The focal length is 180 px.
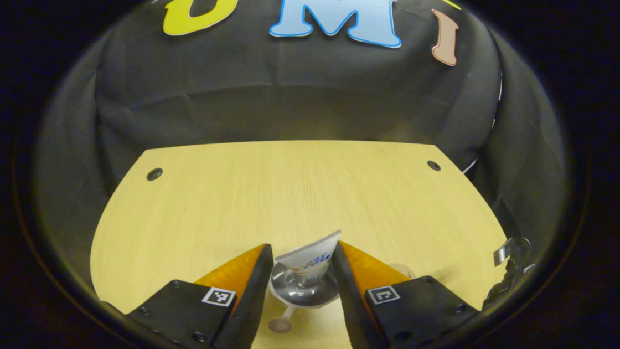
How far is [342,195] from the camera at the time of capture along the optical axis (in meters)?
0.40

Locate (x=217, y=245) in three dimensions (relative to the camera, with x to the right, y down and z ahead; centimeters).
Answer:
(-16.7, 14.9, 26.3)

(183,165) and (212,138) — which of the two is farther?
(212,138)

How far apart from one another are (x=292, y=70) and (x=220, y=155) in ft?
1.22

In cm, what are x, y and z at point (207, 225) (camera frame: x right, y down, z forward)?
(-20.3, 11.8, 29.3)

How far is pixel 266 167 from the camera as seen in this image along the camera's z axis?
0.46 meters

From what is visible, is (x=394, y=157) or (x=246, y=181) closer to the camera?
(x=246, y=181)

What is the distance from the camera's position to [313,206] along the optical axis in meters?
0.36

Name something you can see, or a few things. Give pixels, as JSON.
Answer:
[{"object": "cup", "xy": [304, 288]}]

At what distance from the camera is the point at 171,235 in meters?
0.25

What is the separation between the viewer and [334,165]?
0.49m

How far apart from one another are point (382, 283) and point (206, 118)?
0.67 metres

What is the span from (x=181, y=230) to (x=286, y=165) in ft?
1.06

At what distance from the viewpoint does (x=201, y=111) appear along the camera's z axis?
491 mm

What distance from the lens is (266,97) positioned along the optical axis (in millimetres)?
494

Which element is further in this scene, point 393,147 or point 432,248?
point 393,147

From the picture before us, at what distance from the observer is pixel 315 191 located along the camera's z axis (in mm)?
401

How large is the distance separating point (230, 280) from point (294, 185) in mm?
332
